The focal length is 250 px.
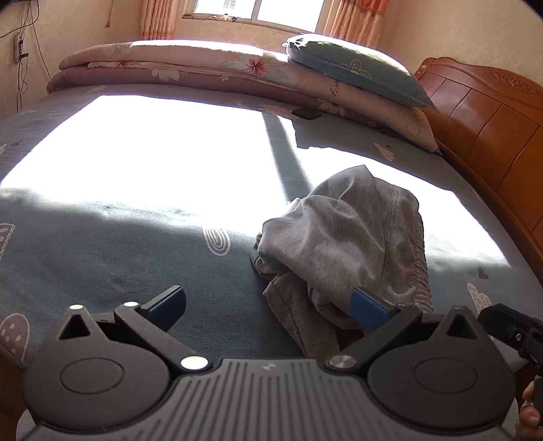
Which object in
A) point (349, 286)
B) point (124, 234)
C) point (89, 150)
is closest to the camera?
point (349, 286)

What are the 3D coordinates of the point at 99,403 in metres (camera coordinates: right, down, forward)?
(-0.038, 0.039, 0.038)

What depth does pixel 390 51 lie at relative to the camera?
1.851 meters

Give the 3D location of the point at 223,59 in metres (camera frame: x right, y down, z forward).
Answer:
(-0.173, -0.652, 0.812)

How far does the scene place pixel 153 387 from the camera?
48 mm

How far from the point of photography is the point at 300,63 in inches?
33.55

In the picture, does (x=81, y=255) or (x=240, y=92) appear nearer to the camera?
(x=81, y=255)

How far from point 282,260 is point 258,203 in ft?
0.641

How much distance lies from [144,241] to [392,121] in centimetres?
105.6

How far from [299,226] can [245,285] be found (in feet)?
0.310

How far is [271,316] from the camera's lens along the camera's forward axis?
26.5 centimetres

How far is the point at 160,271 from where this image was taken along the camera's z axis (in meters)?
0.272

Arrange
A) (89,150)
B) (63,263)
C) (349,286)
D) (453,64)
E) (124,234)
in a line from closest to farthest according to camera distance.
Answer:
(349,286) → (63,263) → (124,234) → (89,150) → (453,64)

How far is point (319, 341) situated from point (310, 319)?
0.076 feet

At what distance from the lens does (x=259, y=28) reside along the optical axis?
5.976 ft

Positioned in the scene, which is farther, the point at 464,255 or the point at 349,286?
the point at 464,255

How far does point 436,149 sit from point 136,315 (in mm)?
1374

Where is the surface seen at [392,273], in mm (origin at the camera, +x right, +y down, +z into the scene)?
(113, 40, 213)

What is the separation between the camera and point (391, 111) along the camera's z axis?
3.012ft

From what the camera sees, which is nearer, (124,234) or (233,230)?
(124,234)

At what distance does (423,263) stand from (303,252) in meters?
0.143

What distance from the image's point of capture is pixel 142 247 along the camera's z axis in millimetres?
289

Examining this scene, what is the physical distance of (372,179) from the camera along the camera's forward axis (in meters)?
0.274
